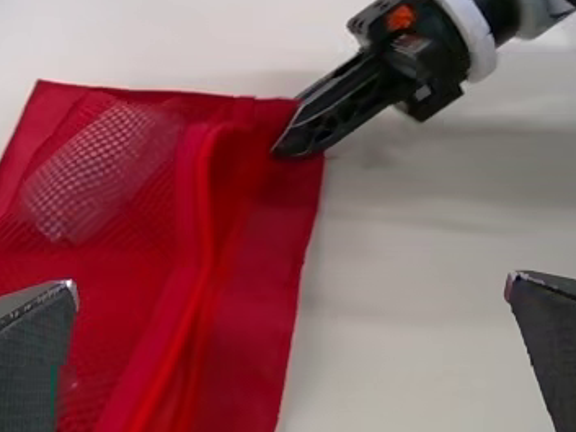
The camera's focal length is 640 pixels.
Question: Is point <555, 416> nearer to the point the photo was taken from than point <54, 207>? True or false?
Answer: true

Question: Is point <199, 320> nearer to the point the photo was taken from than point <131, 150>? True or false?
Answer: true

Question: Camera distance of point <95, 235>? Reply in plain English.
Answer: The depth is 27.6 cm.

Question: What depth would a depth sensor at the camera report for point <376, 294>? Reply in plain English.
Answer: Around 26.4 cm.

